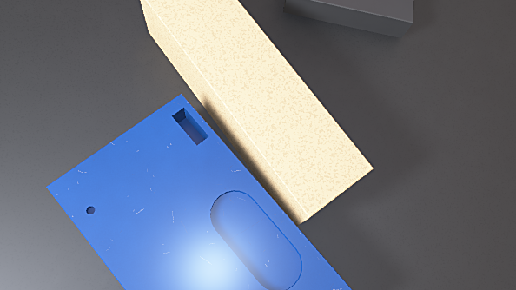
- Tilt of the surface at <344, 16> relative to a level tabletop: 90 deg
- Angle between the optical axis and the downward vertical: 19 deg
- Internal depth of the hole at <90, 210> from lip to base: 0.4 cm
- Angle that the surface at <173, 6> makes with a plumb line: 90 deg
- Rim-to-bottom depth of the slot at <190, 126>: 2.2 cm
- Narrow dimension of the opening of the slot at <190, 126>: 1.2 cm
